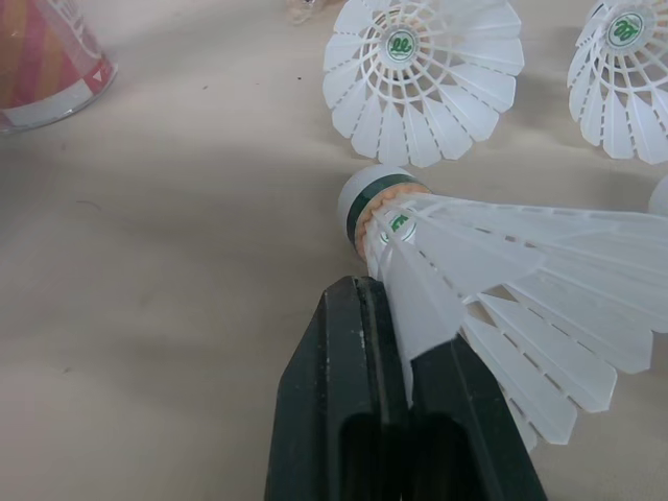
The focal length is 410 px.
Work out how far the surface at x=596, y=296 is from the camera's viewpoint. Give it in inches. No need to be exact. Approx. 3 inches.
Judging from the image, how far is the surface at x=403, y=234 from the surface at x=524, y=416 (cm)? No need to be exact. Approx. 5 centimetres.
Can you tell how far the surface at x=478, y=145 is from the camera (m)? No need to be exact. Approx. 0.16 metres.
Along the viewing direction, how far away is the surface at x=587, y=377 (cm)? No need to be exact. Approx. 10 centimetres.
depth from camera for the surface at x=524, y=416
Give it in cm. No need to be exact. Approx. 10 centimetres.
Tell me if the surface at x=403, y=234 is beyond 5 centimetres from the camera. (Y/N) Y.
